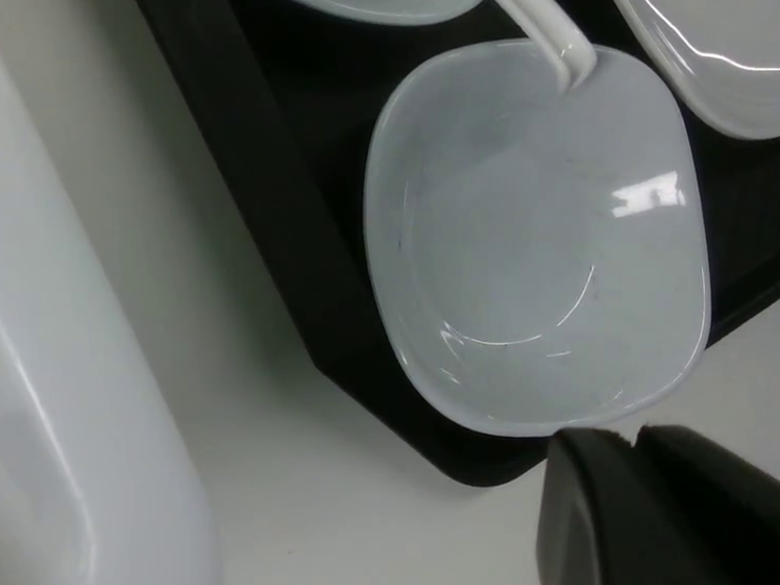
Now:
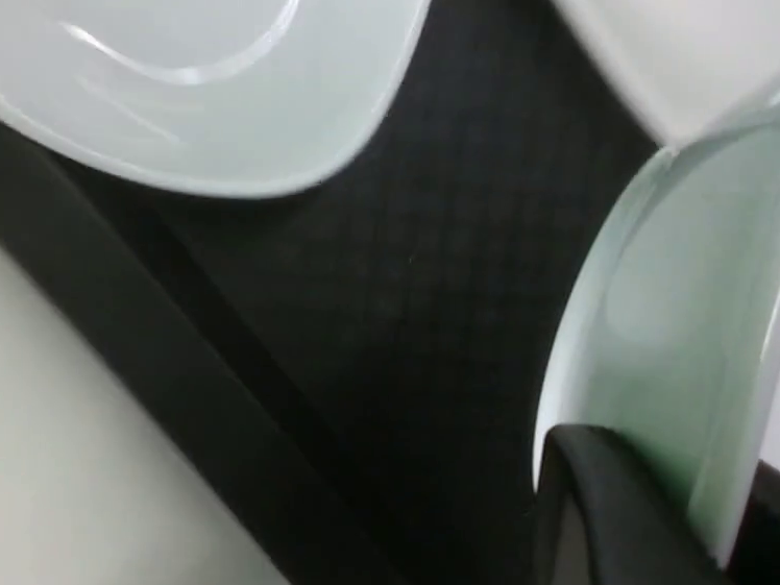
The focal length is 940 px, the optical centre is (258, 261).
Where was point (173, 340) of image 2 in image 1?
[211, 77]
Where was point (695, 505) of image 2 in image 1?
on the gripper
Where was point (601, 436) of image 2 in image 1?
on the gripper
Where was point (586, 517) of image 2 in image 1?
on the gripper
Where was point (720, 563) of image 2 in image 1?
on the gripper
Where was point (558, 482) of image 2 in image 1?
on the gripper
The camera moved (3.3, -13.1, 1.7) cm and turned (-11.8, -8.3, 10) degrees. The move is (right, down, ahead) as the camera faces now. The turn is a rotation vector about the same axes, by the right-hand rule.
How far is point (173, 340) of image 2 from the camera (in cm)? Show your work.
In image 1: (211, 77)
Lens distortion: small
Without the rotation = (211, 77) rotated by (11.8, 8.3, -10) degrees = (298, -135)
Disparity in y = -135 - 340 = -475 px
Pixels from centre = -135 - 261 = -396 px
Depth = (focal length · move down - pixels from centre · move ahead) / disparity = (940 · (-13.1) - (-396) · 1.7) / (-475) = (-12314 - (-673.2)) / (-475) = -11640.8 / (-475) = 24.5 cm
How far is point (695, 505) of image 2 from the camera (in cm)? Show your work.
In image 1: it moves with the camera, so can't triangulate
Depth by eye ≈ 9.7 cm
